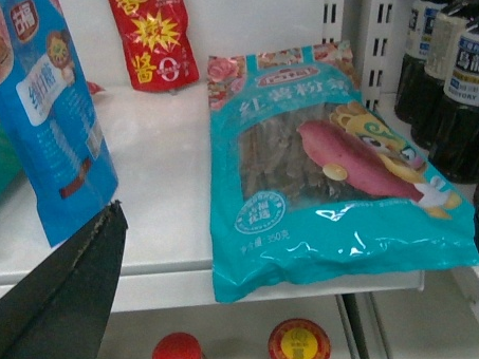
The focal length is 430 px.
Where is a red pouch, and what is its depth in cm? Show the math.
Location: (152, 37)
Endpoints: (119, 31), (186, 12)
Span in the image = √((186 - 119)² + (31 - 12)²) = 70 px
True span ≈ 9.1 cm
Depth = focal length · true span / span in the image = 430 · 9.1 / 70 = 55.9 cm
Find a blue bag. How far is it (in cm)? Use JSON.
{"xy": [39, 84], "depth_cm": 30.3}
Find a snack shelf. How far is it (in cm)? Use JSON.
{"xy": [166, 169], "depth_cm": 42.8}
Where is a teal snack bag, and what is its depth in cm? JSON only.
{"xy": [324, 169], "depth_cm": 34.7}
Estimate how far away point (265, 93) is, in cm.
49.0
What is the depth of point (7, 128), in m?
0.28
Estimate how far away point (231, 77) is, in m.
0.57
